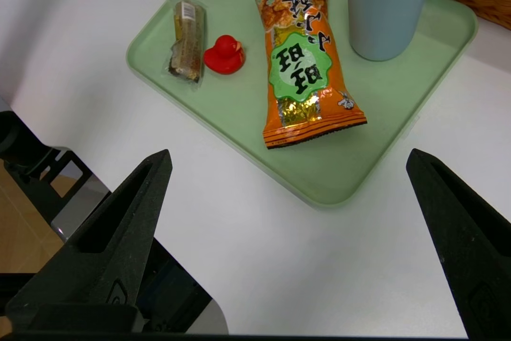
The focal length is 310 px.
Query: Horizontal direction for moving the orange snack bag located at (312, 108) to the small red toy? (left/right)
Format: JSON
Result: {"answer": "left"}
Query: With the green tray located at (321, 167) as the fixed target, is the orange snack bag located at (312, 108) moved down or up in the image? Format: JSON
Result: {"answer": "down"}
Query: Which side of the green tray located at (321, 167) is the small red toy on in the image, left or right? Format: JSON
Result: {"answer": "left"}
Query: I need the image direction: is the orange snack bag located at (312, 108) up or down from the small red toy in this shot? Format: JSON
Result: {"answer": "down"}
